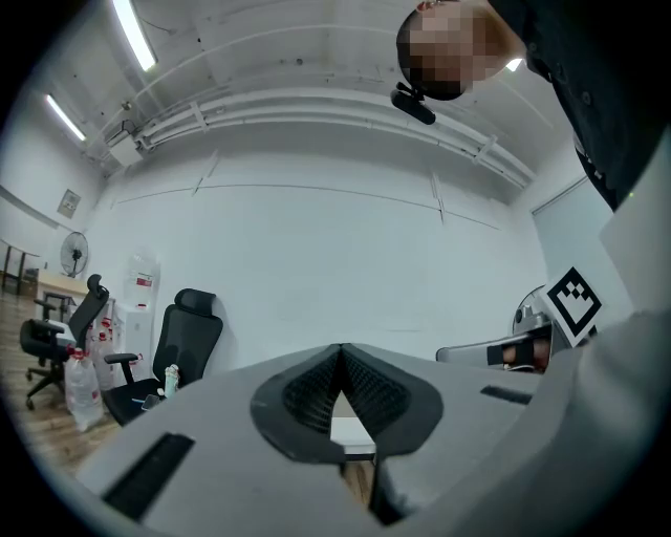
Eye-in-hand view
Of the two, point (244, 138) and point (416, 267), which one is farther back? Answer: point (244, 138)
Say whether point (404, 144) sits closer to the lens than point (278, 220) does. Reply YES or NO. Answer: NO
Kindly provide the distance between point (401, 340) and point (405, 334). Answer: 0.05 m
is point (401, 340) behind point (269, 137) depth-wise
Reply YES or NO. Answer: NO
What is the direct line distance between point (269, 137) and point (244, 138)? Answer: 0.36 m
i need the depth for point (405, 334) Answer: 1.03 m
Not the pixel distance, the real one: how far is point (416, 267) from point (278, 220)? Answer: 1.17 m
